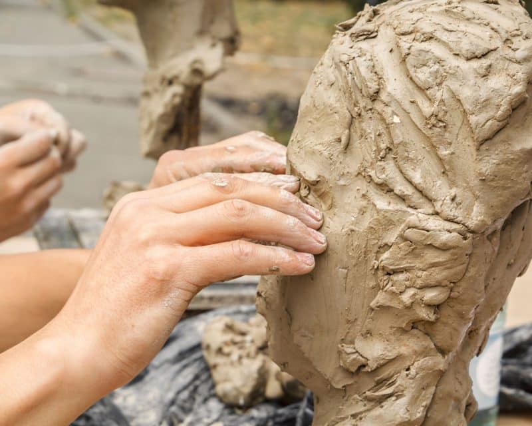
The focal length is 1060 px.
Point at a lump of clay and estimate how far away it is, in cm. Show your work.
Position in the image: (245, 364)
Edges: (209, 323), (287, 403)
Span in pixels = √((287 - 209)² + (403 - 323)²) = 112 px
Actual span ≈ 8.5 cm
Distance = focal length × actual span / span in pixels = 1060 × 8.5 / 112 = 80.4 cm
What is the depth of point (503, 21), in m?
0.57
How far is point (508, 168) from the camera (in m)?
0.56
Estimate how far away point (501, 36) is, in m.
0.56
